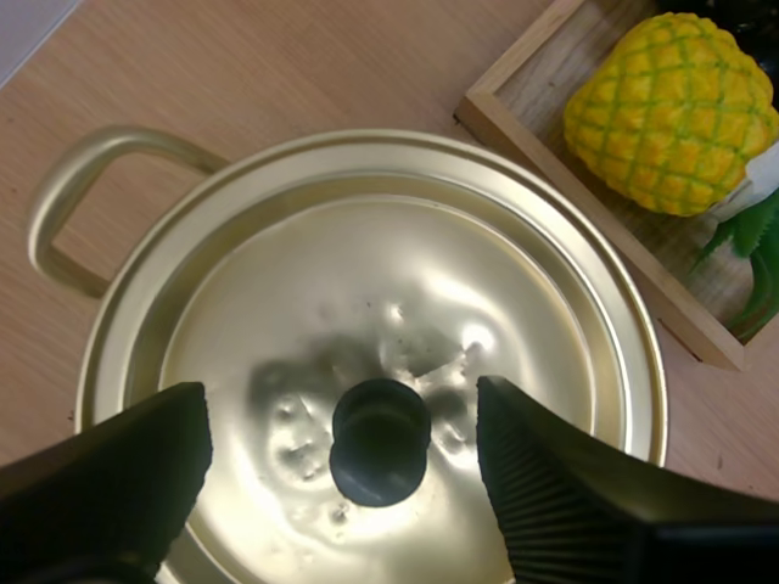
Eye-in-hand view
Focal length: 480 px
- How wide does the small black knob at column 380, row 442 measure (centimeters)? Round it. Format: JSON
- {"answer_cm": 2}
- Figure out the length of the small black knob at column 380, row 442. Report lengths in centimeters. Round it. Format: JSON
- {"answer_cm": 3}
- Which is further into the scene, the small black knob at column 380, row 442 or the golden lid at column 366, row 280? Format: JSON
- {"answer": "golden lid"}
